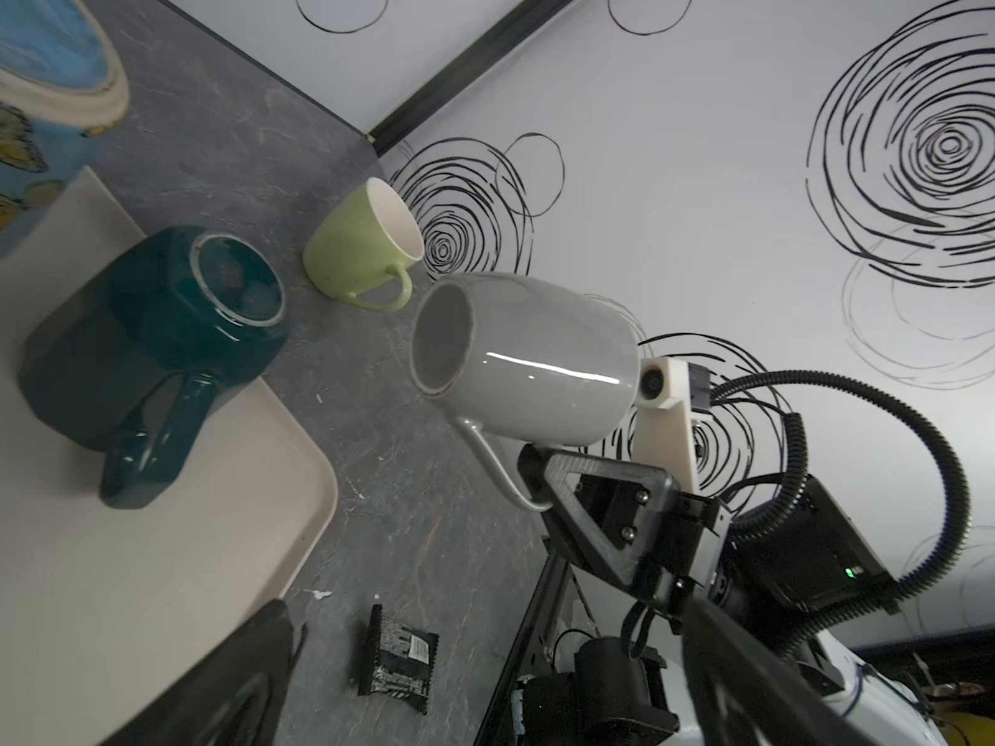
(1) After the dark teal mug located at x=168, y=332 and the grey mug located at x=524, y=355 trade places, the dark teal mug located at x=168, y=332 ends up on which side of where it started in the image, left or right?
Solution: right
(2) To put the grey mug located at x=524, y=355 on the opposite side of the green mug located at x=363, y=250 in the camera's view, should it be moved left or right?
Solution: left
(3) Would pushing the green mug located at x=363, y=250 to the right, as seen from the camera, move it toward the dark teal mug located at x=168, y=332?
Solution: no
